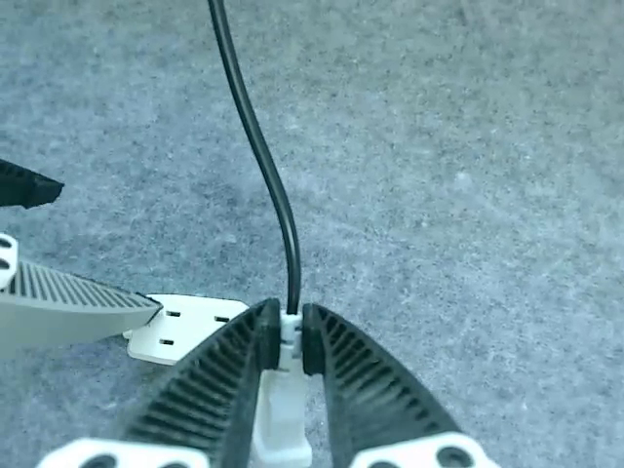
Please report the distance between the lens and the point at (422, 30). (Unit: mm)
241 millimeters from the camera.
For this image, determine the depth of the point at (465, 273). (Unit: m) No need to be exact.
About 0.20 meters.
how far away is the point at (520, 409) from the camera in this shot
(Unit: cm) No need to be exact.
I'd say 18 centimeters.
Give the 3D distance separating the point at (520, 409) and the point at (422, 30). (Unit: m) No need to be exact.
I'd say 0.19 meters.
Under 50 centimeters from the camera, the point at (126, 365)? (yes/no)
Yes.
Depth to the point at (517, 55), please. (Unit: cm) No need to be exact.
Estimated at 23 centimeters.
